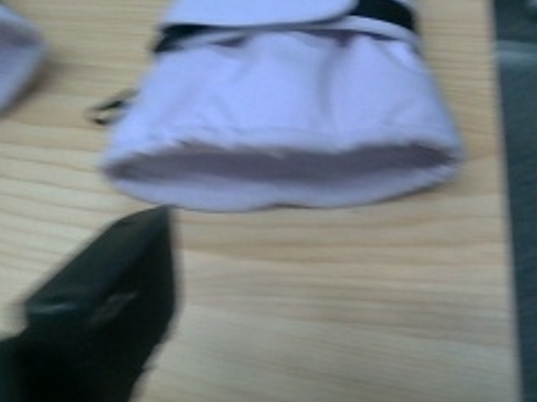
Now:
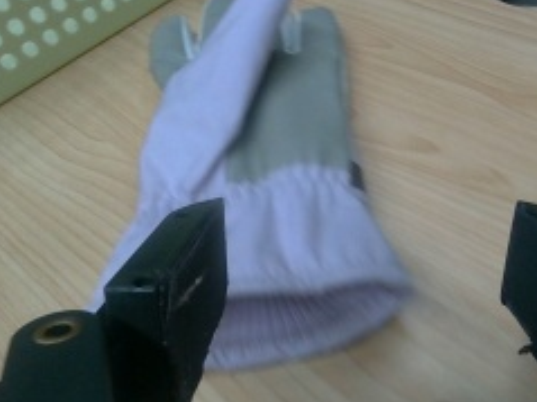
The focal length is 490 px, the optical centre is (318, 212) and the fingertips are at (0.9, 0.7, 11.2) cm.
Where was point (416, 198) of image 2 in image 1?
[61, 12]
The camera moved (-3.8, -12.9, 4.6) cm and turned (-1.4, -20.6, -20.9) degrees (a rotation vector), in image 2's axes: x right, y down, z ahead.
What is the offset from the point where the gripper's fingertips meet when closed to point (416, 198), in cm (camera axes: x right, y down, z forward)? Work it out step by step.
In image 1: (61, 12)
Lens distortion: small
Without the rotation = (61, 12) rotated by (1.4, 20.6, 20.9) degrees = (332, -27)
Disparity in y = -27 − 198 = -225 px
Pixels from centre = -27 − 212 = -239 px
Depth = (focal length × move down − pixels from centre × move ahead) ÷ disparity = (490 × (-12.9) − (-239) × 4.6) ÷ (-225) = (-6321 − (-1099.4)) ÷ (-225) = -5221.6 ÷ (-225) = 23.2 cm
Right of the camera = (x − centre x) × depth ÷ focal length = (416 − 318) × 23.2 ÷ 490 = 4.6 cm
Down from the camera = (y − centre y) × depth ÷ focal length = (198 − 212) × 23.2 ÷ 490 = -0.7 cm
Offset = (right, down, depth) − fingertips = (4.6, -0.7, 23.2) − (0.9, 0.7, 11.2) = (3.7, -1.4, 12.0) cm
Between the fingers? no
